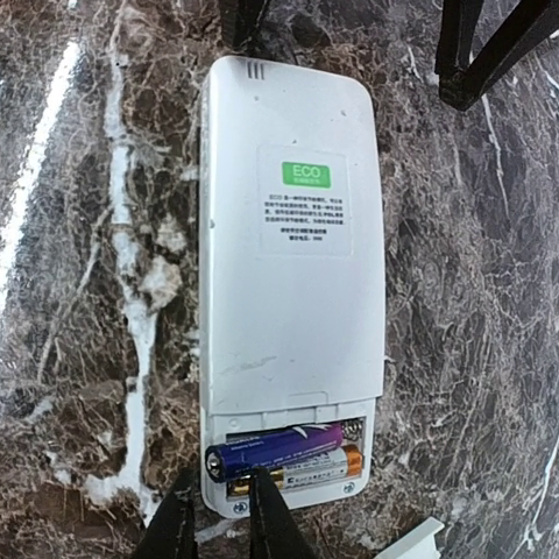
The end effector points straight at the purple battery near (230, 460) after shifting 0.2 cm right and 0.6 cm up.
